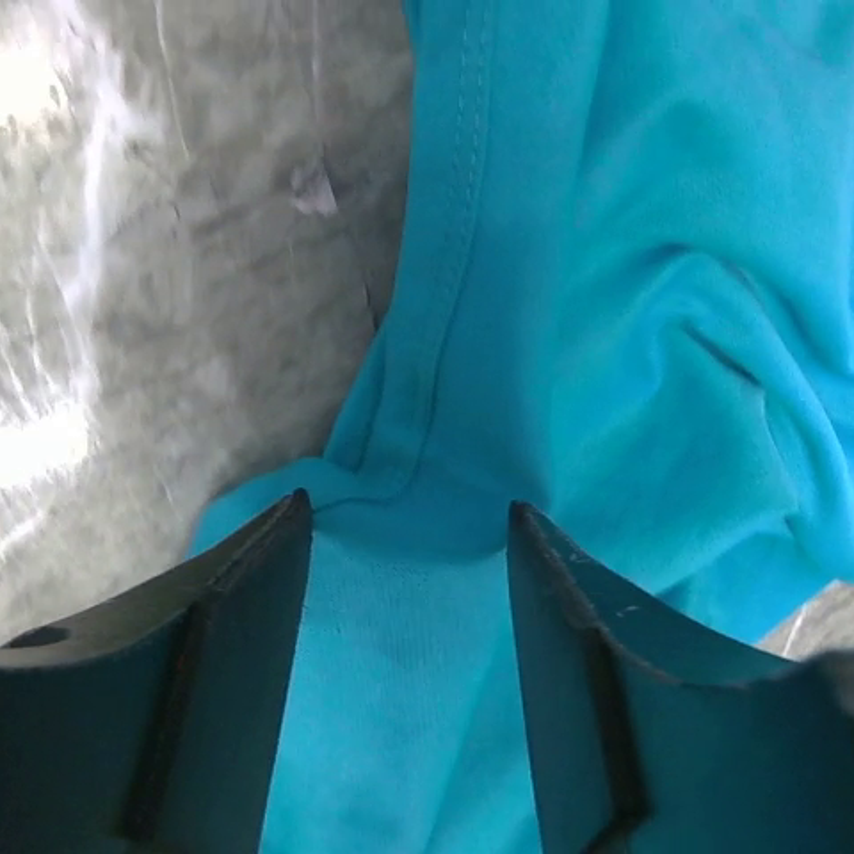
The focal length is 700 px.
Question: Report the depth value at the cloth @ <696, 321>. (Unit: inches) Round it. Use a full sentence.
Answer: The distance between the lens and the cloth @ <696, 321> is 7 inches.

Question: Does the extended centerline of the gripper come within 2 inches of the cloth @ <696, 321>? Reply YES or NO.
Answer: NO

